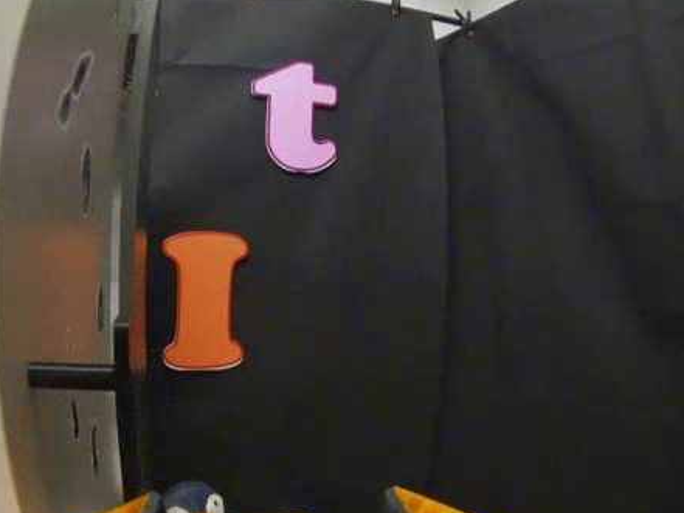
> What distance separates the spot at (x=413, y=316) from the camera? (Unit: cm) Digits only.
109
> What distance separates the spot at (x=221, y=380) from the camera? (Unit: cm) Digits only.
94
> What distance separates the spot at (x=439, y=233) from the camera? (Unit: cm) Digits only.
112
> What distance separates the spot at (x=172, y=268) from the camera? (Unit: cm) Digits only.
91
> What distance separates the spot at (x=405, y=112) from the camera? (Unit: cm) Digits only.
109
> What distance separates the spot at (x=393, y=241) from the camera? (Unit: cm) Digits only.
108
